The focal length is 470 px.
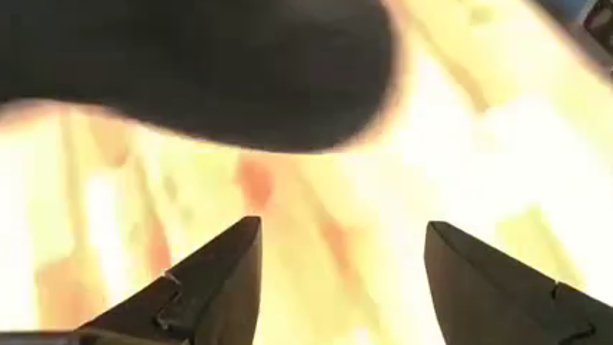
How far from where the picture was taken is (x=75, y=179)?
0.332 meters

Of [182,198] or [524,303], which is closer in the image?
[524,303]

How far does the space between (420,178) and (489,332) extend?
229 millimetres

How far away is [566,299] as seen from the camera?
0.068 m

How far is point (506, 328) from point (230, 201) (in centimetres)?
25.1

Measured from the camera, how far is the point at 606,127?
0.301 meters

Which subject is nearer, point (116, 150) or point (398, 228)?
point (398, 228)

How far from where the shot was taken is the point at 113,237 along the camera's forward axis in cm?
30.6

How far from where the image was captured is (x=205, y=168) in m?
0.324

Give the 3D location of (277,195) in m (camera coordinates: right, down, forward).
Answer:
(-0.019, 0.015, 0.306)

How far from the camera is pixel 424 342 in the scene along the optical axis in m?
0.252

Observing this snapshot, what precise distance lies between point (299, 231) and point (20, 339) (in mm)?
258

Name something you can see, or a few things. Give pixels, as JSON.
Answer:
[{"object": "hat", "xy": [137, 29]}]

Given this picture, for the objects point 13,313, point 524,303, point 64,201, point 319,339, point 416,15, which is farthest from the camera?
point 416,15

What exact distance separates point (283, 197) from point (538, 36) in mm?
225

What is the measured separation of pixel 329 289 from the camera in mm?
272

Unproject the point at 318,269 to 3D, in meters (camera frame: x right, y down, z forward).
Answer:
(0.007, 0.057, 0.279)

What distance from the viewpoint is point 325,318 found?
265 millimetres
